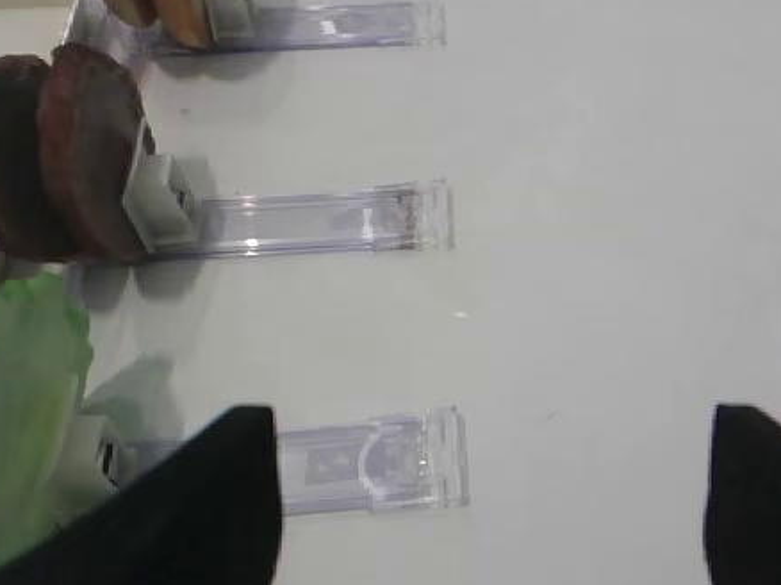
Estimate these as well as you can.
1. left or right of the gripper, the upright meat patties seen at column 49, row 154? Return JSON.
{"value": "left"}
2. how far forward must the claw go to be level with the upright meat patties seen at column 49, row 154
Answer in inches. Return JSON.
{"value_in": 8.6}
